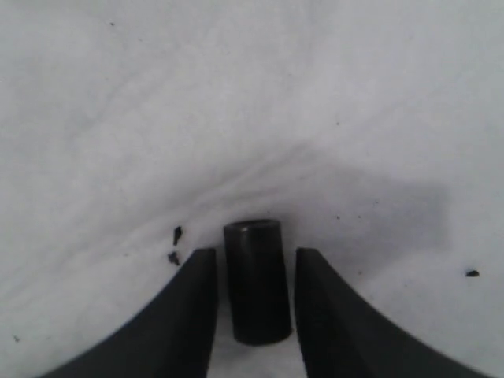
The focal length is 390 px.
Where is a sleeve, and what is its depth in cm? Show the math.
Pixel: (257, 292)
Edge pixels: (228, 285), (286, 280)
Apparent size = sqrt((286 - 228)**2 + (285 - 280)**2) = 58 px
Physical size ~ 1.7 cm
Depth = focal length * physical size / apparent size = 390 * 1.7 / 58 = 11.4 cm
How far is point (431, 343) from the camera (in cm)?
13.5
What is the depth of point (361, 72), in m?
0.131
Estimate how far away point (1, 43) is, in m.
0.107
